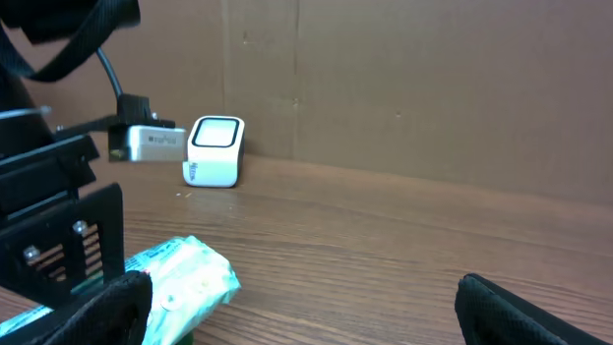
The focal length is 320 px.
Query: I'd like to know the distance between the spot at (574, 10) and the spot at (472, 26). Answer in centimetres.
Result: 13.3 centimetres
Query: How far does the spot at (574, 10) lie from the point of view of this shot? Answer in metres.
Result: 0.460 metres
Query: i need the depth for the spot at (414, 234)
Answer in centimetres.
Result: 44.5 centimetres
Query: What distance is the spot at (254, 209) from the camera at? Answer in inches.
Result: 18.8 inches
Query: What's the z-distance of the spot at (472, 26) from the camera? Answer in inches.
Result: 19.5 inches
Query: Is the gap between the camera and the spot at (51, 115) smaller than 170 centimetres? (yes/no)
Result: yes
